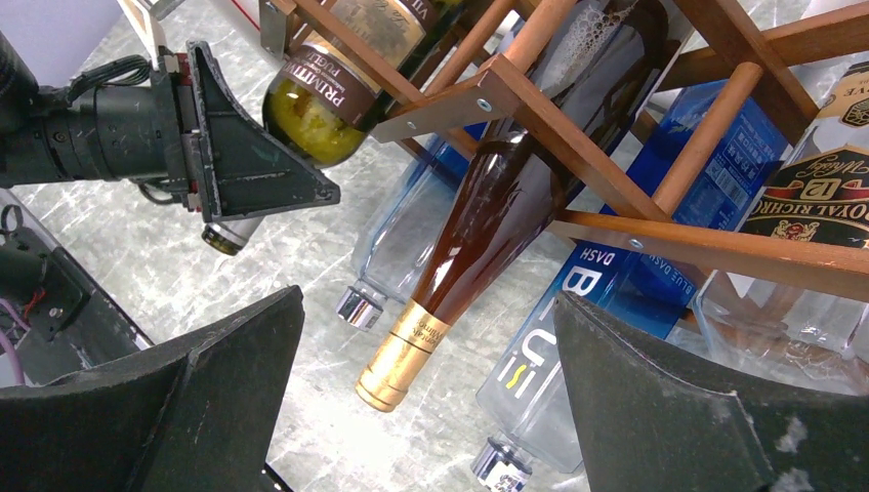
Lateral offset direction of the gold-foiled bottle seen at x=608, y=55 relative to the TCP: left or right?
(A) right (B) left

A

Ignoring left-right and up-down, how far ahead of the fingers along the approach axis is the gold-foiled bottle seen at x=608, y=55?
(A) 1.6 centimetres (B) 15.1 centimetres (C) 3.4 centimetres (D) 7.1 centimetres

B

In the approach direction, what's the distance between the fingertips and the chrome bottle cap seen at x=357, y=308?
(A) 18.8 centimetres (B) 9.8 centimetres

B

Would the gripper have to move left or right to meet the chrome bottle cap seen at x=357, y=308?
(A) left (B) right

A

